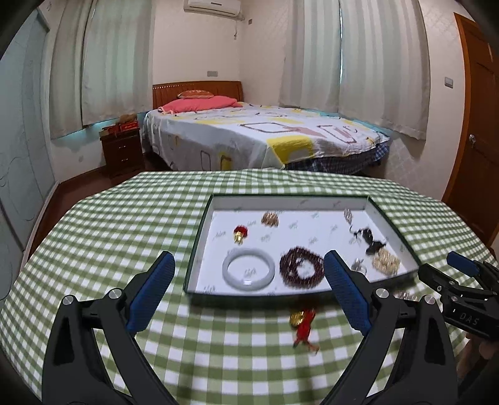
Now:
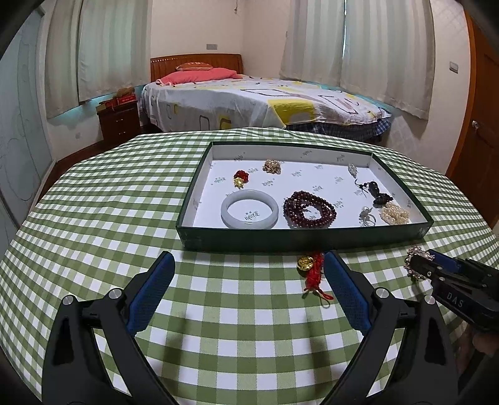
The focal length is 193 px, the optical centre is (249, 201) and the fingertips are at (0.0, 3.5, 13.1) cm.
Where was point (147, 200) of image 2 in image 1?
[153, 253]
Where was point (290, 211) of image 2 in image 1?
[285, 268]
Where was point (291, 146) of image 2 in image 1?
[288, 197]
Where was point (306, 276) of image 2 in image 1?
[297, 330]
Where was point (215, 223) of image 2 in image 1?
[218, 281]
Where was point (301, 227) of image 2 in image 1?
[295, 284]
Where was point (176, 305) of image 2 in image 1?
[185, 353]
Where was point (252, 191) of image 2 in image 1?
[251, 249]
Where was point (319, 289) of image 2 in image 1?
[308, 341]
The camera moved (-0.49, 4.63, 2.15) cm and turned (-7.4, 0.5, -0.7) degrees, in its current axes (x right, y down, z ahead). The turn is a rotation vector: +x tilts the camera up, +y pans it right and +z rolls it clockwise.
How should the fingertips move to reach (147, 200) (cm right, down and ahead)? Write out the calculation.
Match in image 1: (153, 253)
Lens distortion: too large to triangulate
Depth by eye ≈ 25.1 cm
Right of the camera ≈ -14.8 cm
Down from the camera ≈ -0.1 cm
From the fingertips = (right, down, depth) − fingertips = (-14.8, -0.1, 25.1) − (0.0, 3.5, 13.1) = (-14.8, -3.6, 12.0) cm
Would the fingertips close on that exact spot? no
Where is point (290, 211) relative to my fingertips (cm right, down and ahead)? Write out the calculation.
Match in image 1: (285, 268)
Lens distortion: too large to triangulate
Depth by eye ≈ 22.4 cm
Right of the camera = (x − centre x) × depth / focal length = (290 − 249) × 22.4 / 193 = 4.8 cm
Down from the camera = (y − centre y) × depth / focal length = (211 − 201) × 22.4 / 193 = 1.2 cm
From the fingertips = (right, down, depth) − fingertips = (4.8, 1.2, 22.4) − (0.0, 3.5, 13.1) = (4.8, -2.3, 9.3) cm
Would the fingertips close on that exact spot? no
